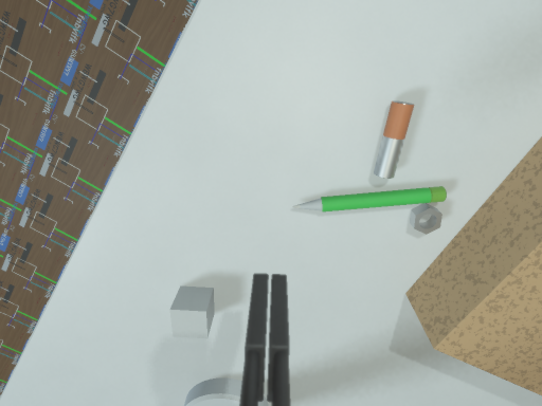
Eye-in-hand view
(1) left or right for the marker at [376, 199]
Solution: right
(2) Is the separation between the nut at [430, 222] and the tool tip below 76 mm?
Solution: No
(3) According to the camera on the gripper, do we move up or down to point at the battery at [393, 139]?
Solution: up
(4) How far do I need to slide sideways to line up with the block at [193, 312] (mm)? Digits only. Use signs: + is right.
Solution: -64
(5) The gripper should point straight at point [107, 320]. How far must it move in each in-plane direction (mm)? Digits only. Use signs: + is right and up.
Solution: -156, -135
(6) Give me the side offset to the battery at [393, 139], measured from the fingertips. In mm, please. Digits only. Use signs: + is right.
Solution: 79
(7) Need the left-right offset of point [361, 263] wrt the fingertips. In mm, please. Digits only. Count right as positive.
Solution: 73
